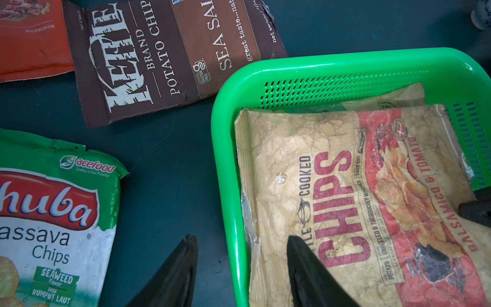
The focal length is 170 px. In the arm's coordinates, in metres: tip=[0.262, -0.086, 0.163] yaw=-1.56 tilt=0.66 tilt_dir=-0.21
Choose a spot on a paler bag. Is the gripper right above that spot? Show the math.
Paler bag: at (385, 97)
Where the gripper would land: (231, 221)
Offset right in the image ≈ 0.241 m
Offset up in the image ≈ 0.149 m
Image right, in the arm's axes = (cos(yaw), sin(yaw)) = (cos(-1.56), sin(-1.56)) = (0.011, -1.000)
Image up, in the arm's axes = (-sin(yaw), cos(yaw)) = (1.000, 0.011)
Move = offset right × image right + offset up × image up = 0.241 × (0.011, -1.000) + 0.149 × (1.000, 0.011) = (0.152, -0.239) m
New position = tip + move = (0.262, -0.086) + (0.152, -0.239) = (0.414, -0.325) m
Distance to move = √(0.152² + (-0.239)²) = 0.283 m
Lined up (within 0.02 m)? 0.283 ≥ 0.02, so no
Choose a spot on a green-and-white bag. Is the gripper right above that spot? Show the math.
Green-and-white bag: at (53, 213)
Where the gripper would land: (231, 221)
Offset right in the image ≈ -0.197 m
Offset up in the image ≈ 0.000 m
Image right, in the arm's axes = (cos(yaw), sin(yaw)) = (cos(-1.56), sin(-1.56)) = (0.011, -1.000)
Image up, in the arm's axes = (-sin(yaw), cos(yaw)) = (1.000, 0.011)
Move = offset right × image right + offset up × image up = -0.197 × (0.011, -1.000) + 0.000 × (1.000, 0.011) = (-0.002, 0.197) m
New position = tip + move = (0.262, -0.086) + (-0.002, 0.197) = (0.260, 0.111) m
Distance to move = √((-0.002)² + 0.197²) = 0.197 m
Lined up (within 0.02 m)? 0.197 ≥ 0.02, so no
